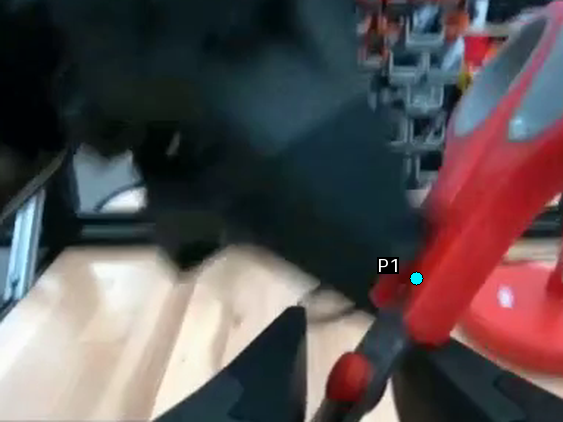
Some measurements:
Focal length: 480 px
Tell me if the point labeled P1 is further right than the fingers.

Yep.

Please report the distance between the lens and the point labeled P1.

3.5 inches.

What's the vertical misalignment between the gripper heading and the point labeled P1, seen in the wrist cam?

0.7 inches up.

